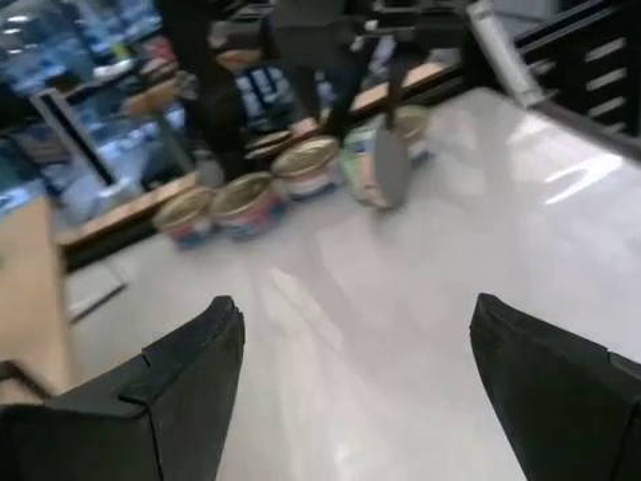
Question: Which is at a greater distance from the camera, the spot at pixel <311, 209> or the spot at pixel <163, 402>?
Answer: The spot at pixel <311, 209>.

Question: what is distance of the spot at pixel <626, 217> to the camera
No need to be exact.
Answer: 0.33 m.

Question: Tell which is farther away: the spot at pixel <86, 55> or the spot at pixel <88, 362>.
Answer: The spot at pixel <86, 55>.

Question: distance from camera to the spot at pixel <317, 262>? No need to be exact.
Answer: 0.43 m.

